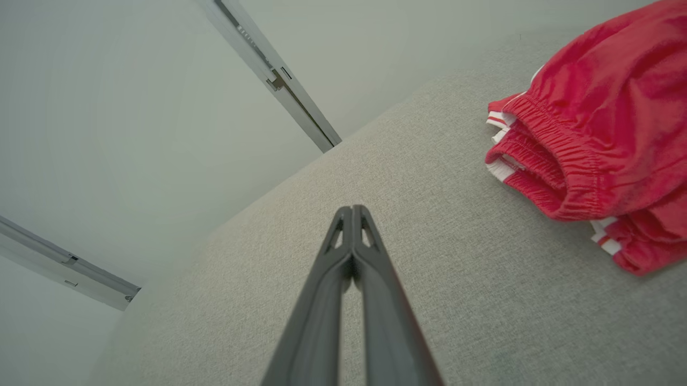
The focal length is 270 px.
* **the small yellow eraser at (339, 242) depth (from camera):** no small yellow eraser visible
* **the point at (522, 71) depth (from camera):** 327 millimetres
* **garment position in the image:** (600, 139)
